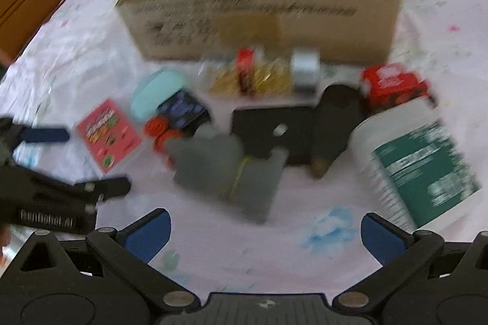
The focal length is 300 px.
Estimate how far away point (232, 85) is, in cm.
22.5
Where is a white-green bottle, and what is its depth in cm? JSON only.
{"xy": [415, 158], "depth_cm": 16.1}
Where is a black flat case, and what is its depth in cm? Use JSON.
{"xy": [272, 131], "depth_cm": 22.1}
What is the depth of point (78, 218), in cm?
14.3
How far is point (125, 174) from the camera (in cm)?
22.4
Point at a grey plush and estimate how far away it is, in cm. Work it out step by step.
Pixel: (225, 166)
Endpoints: (212, 200), (231, 134)
Span in the image = √((231 − 212)² + (200 − 134)²) = 69 px
Physical span ≈ 4.3 cm
Depth = focal length × physical span / span in the image = 300 × 4.3 / 69 = 18.7 cm
